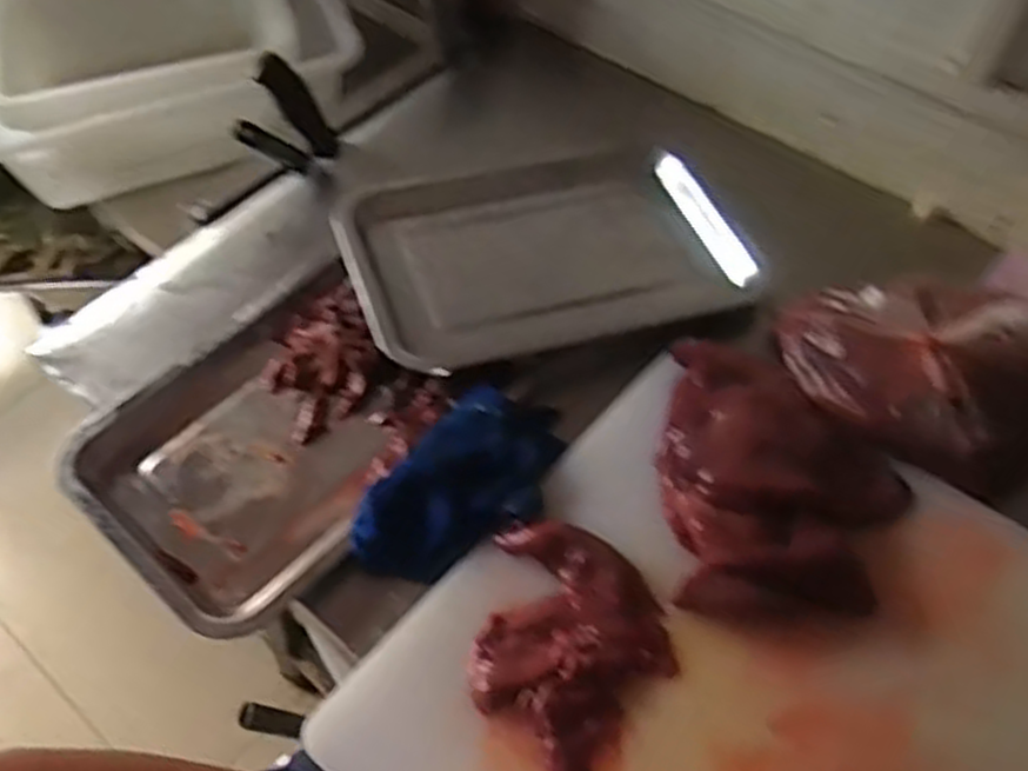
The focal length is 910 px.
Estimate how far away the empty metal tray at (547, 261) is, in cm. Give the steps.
Endpoints: (356, 293), (722, 212)
Real span ≈ 30.4 cm
Span in the image = √((722 − 356)² + (293 − 212)²) = 375 px
Depth = focal length × real span ÷ span in the image = 910 × 30.4 ÷ 375 = 73.8 cm
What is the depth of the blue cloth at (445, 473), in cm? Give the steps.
Endpoints: (374, 575), (543, 406)
Real span ≈ 15.9 cm
Span in the image = √((543 − 374)² + (575 − 406)²) = 239 px
Depth = focal length × real span ÷ span in the image = 910 × 15.9 ÷ 239 = 60.5 cm
